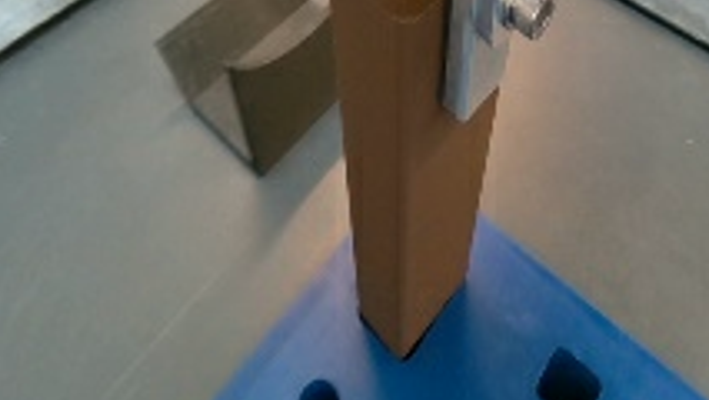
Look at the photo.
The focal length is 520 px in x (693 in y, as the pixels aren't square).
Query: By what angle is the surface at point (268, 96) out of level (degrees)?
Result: 90°
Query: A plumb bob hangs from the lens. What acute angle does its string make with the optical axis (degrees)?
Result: 37°
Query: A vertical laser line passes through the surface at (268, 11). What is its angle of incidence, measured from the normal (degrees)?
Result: 57°
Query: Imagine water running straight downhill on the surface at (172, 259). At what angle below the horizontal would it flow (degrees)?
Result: 0°
